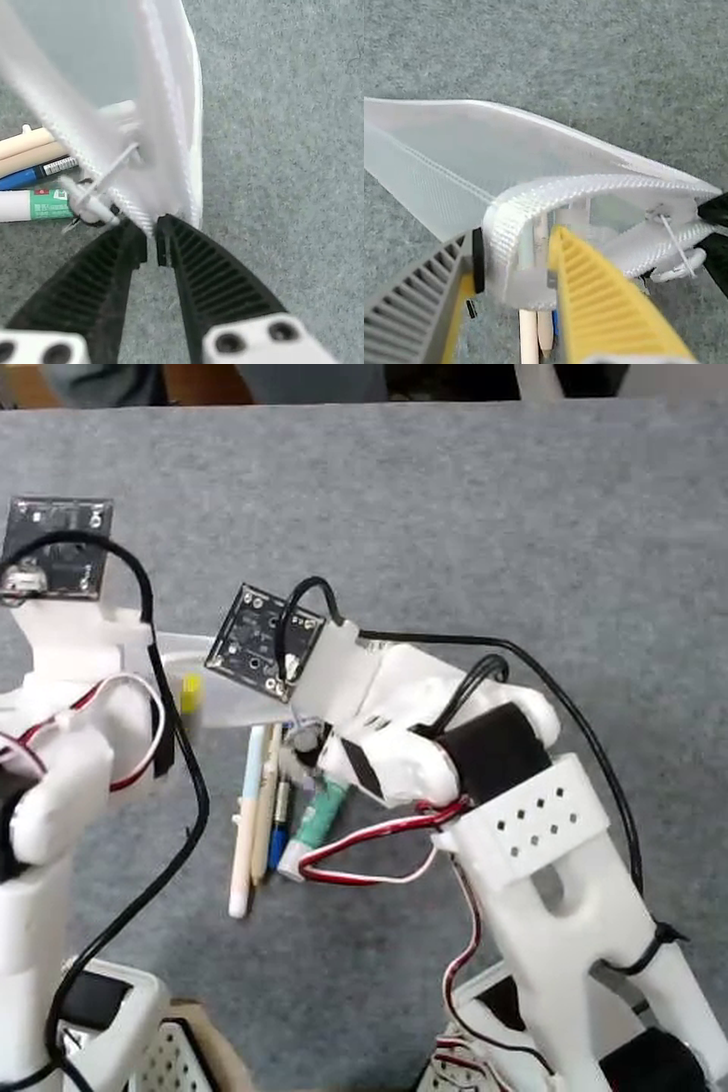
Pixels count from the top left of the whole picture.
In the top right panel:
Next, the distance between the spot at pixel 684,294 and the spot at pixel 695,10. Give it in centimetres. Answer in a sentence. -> A string stretched from the spot at pixel 684,294 to the spot at pixel 695,10 would measure 22.2cm.
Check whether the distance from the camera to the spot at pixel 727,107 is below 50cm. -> Yes
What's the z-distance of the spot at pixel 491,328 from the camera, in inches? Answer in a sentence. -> In this image, the depth of the spot at pixel 491,328 is roughly 11.1in.
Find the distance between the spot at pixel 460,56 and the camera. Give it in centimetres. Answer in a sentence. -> The distance from the camera to the spot at pixel 460,56 is 31.0cm.
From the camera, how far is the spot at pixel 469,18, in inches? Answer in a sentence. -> Along the camera's viewing axis, the spot at pixel 469,18 is 12.5in out.
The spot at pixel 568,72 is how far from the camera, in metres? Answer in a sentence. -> Looking through the camera, the spot at pixel 568,72 is about 0.323m away.
